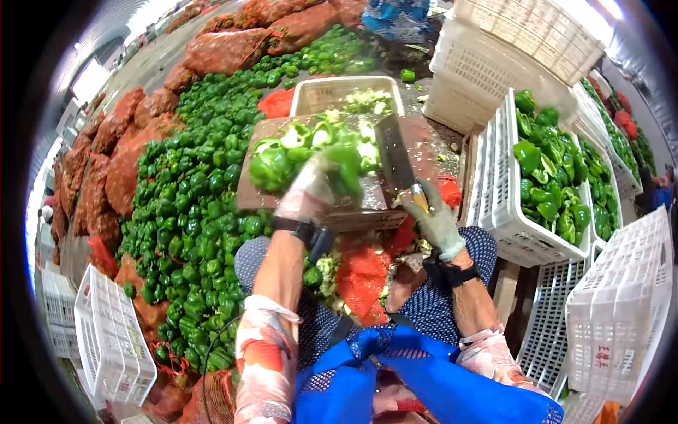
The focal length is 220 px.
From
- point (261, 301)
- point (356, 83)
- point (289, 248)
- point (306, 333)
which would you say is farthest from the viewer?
point (356, 83)

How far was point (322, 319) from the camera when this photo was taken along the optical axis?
0.437 m

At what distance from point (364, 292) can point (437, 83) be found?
88.6cm

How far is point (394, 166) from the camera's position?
16.22 inches

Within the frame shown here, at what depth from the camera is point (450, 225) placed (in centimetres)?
33.3

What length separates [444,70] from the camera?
679 millimetres

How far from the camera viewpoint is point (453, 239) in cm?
32.6

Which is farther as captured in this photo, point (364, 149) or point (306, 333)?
point (364, 149)

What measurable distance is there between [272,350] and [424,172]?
51.2cm

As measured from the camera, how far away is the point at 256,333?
233mm

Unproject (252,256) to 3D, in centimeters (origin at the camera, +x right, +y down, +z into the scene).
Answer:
(-19.2, 6.7, 35.8)

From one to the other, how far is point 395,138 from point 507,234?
378 millimetres

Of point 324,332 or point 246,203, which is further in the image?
point 246,203

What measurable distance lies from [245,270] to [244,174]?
27.1 centimetres

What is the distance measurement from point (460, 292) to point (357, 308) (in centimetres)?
38.4

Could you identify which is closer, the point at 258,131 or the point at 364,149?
the point at 364,149

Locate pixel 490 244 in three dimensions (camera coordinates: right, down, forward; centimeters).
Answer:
(26.5, 5.1, 37.6)

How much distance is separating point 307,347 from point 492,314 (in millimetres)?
354

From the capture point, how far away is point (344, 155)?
380 mm

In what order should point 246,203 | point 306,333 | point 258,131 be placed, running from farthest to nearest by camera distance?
point 258,131, point 246,203, point 306,333

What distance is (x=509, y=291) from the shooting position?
59.3 centimetres

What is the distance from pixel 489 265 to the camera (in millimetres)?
369

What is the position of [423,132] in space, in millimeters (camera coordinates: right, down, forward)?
(188, -250, 576)
